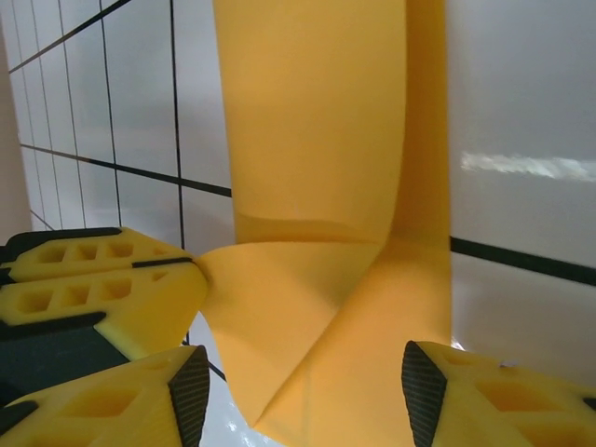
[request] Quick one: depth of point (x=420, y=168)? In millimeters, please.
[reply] I'd say 98 mm.
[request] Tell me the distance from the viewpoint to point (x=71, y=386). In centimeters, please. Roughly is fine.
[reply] Close to 7 cm.
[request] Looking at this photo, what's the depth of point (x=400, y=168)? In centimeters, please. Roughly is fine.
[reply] The camera is 10 cm from point (x=400, y=168).
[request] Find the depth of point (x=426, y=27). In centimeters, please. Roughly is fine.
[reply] Its depth is about 9 cm.
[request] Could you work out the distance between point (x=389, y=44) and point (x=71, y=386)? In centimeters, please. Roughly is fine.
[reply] About 11 cm.
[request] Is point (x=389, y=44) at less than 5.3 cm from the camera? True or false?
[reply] false
